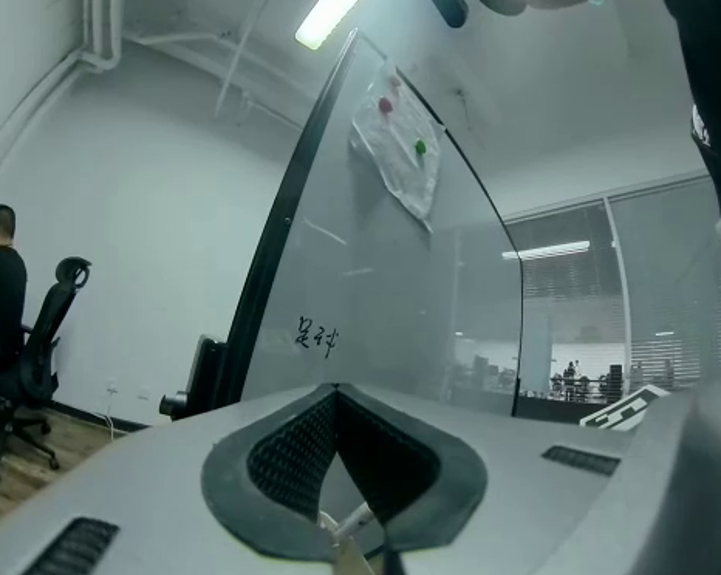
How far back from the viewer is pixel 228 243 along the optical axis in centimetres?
181.2

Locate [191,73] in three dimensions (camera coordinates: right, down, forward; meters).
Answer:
(-1.633, -2.114, 1.398)

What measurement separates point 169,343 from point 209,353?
1957 millimetres

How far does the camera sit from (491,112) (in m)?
1.808

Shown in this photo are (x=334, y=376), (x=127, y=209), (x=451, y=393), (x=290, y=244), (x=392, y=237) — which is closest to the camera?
(x=290, y=244)

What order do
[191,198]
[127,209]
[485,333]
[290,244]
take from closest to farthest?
[290,244], [485,333], [127,209], [191,198]

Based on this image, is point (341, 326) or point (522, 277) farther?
point (522, 277)

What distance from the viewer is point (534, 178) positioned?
5.402 feet

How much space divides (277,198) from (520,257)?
1.222 meters

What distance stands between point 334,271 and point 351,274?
0.023 m

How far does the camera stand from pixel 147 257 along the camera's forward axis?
4.416 ft

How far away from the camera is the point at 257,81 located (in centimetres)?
164.5

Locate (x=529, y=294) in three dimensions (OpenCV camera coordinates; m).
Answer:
(1.223, 0.065, 1.514)

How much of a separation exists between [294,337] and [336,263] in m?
0.084

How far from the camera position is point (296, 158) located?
0.666ft

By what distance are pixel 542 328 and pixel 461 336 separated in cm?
141.4

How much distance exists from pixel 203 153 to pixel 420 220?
2224 mm

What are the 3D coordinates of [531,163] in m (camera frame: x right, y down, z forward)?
(1.553, -1.075, 1.691)

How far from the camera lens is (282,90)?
5.887 ft

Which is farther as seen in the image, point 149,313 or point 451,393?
point 149,313

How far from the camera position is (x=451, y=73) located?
5.118ft

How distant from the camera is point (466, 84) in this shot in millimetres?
1611
